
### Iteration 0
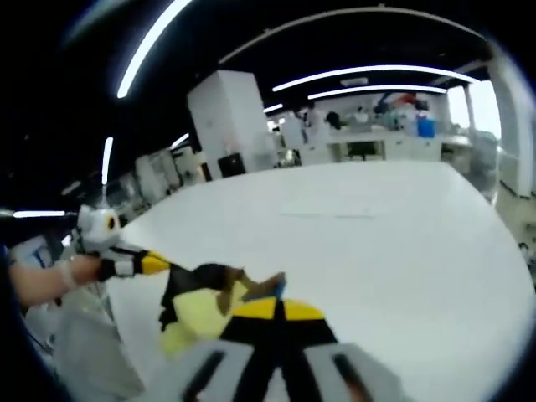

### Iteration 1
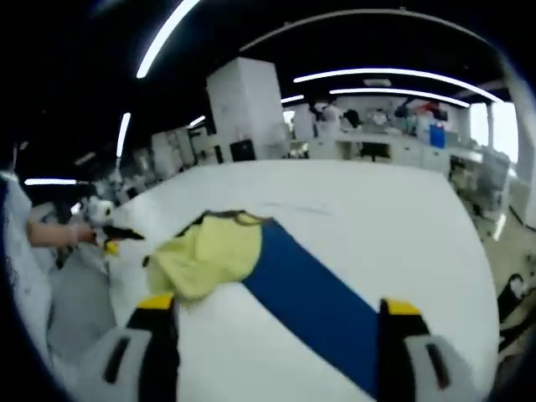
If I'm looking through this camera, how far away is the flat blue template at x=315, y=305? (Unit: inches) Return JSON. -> {"result_in": 9.3}
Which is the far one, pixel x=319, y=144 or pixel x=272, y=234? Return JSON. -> {"result": "pixel x=319, y=144"}
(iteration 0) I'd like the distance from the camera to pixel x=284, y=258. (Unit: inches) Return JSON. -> {"result_in": 14.2}
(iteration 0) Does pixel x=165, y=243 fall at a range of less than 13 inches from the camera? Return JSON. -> {"result": false}
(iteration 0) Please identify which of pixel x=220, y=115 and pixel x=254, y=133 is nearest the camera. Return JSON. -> {"result": "pixel x=220, y=115"}
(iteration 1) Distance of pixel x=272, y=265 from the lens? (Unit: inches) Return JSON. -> {"result_in": 12.9}
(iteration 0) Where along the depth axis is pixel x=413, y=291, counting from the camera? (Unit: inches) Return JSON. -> {"result_in": 7.5}
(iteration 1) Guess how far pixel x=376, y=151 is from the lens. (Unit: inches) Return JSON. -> {"result_in": 103.1}
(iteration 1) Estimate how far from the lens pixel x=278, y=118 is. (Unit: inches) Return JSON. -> {"result_in": 119.4}
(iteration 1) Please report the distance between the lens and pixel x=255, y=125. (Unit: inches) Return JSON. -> {"result_in": 104.1}
